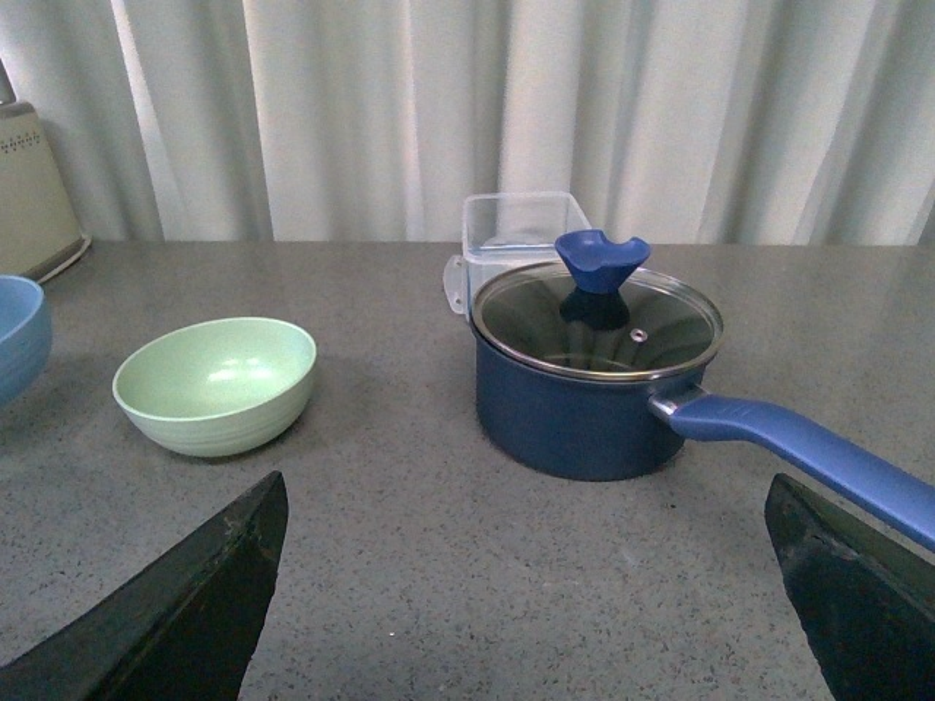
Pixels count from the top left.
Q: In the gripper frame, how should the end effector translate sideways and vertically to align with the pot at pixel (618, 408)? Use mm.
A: The sideways and vertical offset from the gripper's axis to the pot at pixel (618, 408) is 79 mm to the right and 125 mm down.
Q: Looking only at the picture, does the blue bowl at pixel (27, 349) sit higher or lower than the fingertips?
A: In the picture, the blue bowl at pixel (27, 349) appears higher than the fingertips.
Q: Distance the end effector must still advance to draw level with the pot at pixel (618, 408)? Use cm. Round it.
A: I'd say 20 cm.
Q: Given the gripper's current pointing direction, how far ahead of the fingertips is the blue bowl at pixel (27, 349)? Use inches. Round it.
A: Close to 9 in.
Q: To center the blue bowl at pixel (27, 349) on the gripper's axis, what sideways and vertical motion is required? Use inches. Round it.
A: Shift 11 in to the left and 4 in down.
